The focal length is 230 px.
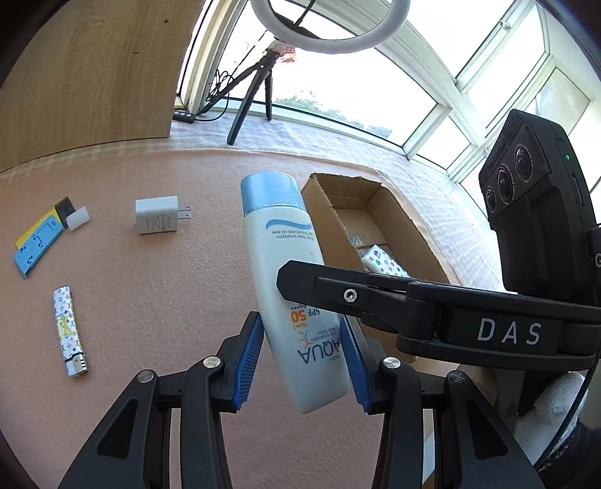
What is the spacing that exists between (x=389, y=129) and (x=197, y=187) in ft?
2.701

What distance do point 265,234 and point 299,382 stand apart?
79mm

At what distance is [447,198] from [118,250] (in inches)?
45.71

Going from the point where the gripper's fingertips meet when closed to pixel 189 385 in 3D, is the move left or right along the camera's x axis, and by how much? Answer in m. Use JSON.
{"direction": "left", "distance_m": 0.037}

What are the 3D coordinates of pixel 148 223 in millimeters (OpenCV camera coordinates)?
(-156, -34, 196)

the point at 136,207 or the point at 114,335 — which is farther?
the point at 136,207

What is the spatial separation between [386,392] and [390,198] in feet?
1.189

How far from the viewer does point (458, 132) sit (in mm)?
965

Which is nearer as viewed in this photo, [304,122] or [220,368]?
[220,368]

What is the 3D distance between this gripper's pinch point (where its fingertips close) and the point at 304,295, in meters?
0.035

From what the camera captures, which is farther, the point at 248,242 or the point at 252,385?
the point at 252,385

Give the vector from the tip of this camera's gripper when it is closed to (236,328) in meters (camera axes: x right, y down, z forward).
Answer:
(-0.060, 0.032, 0.071)

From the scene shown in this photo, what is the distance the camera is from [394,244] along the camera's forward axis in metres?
0.375

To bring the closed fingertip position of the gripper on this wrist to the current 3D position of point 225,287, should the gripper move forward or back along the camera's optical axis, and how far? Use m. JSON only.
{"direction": "forward", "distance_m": 0.090}

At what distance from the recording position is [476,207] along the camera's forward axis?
1256 millimetres

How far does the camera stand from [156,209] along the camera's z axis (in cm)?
19.2

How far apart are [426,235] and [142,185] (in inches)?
22.30

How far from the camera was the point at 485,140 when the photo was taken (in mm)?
1041

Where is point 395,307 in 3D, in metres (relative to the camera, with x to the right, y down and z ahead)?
(0.026, 0.014, 0.060)

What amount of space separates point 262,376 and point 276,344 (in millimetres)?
103

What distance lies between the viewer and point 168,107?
0.269m

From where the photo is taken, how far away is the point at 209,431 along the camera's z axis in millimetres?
45

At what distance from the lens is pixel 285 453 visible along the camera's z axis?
0.148 metres

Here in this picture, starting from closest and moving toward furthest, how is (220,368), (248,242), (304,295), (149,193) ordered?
1. (220,368)
2. (304,295)
3. (248,242)
4. (149,193)

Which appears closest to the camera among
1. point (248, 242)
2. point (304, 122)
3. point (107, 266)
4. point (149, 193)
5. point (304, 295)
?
point (304, 295)

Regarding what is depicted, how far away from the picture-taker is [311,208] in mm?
293

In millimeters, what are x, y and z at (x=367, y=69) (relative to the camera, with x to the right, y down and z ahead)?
(198, -561, 505)
